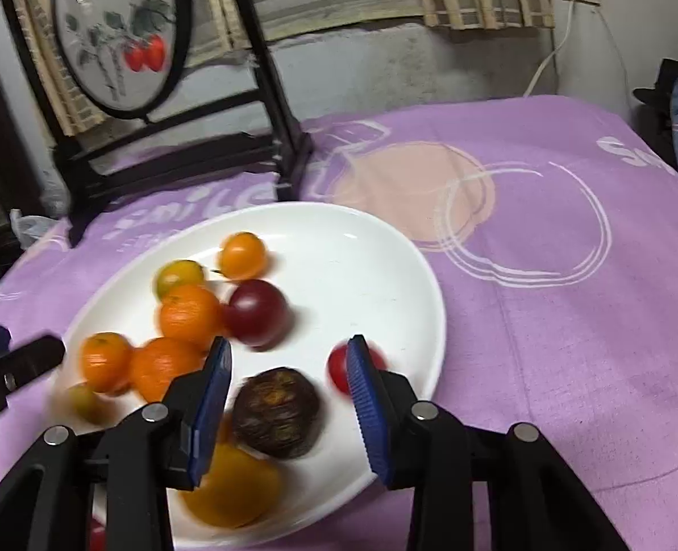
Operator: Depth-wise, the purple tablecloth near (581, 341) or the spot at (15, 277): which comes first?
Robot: purple tablecloth near (581, 341)
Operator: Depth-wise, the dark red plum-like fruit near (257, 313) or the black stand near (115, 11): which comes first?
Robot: dark red plum-like fruit
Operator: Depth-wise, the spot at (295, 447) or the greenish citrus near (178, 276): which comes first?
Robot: spot at (295, 447)
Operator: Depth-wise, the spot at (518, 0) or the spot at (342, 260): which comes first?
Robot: spot at (342, 260)
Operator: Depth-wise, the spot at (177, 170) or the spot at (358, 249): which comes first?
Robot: spot at (358, 249)
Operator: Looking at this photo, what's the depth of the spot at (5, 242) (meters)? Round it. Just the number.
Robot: 1.07
